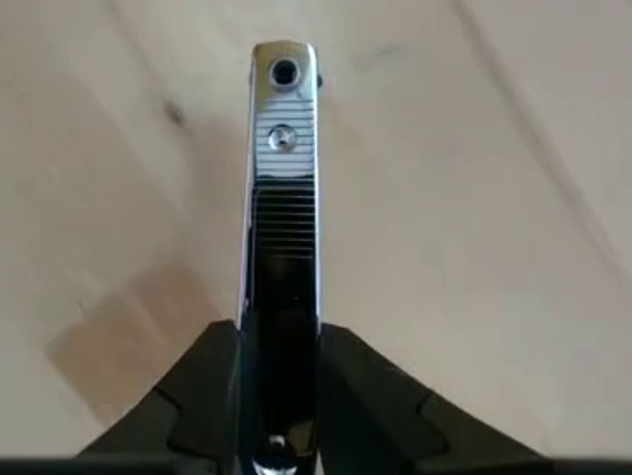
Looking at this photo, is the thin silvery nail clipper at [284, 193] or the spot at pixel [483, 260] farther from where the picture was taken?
The spot at pixel [483, 260] is the farther one.
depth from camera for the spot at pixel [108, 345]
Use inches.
4.9 inches, roughly.
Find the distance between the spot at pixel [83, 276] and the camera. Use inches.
4.8 inches or so.
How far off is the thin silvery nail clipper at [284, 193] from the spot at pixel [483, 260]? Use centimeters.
About 7.4 centimeters apart.
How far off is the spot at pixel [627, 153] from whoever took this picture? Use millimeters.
The depth is 169 millimeters.
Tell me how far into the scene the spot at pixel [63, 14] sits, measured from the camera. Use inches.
Looks like 4.6 inches.
